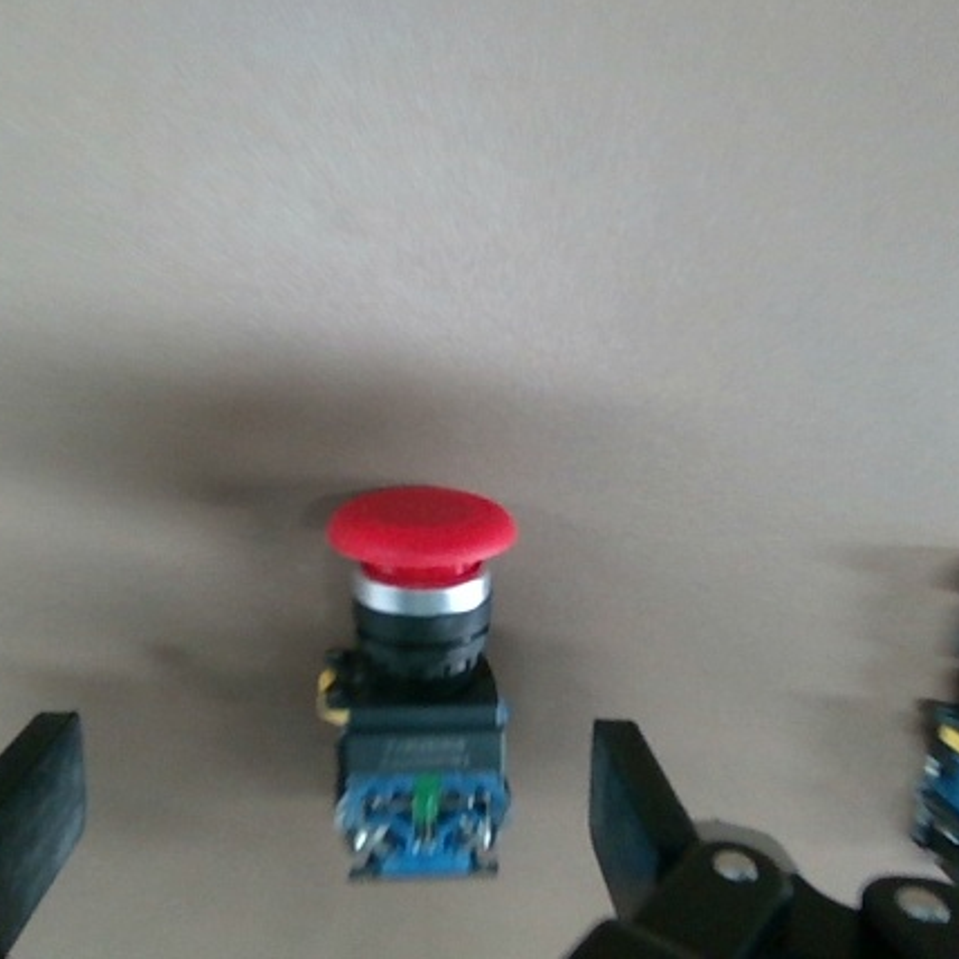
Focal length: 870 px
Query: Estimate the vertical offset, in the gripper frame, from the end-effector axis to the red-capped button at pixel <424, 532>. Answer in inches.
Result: 1.4 inches up
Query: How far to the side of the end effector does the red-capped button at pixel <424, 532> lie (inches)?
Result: 0.6 inches right
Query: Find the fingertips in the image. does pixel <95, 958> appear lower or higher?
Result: Lower
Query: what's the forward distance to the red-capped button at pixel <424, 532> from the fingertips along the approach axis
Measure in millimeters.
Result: Roughly 17 millimeters
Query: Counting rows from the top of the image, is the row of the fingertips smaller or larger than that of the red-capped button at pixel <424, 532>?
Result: Larger
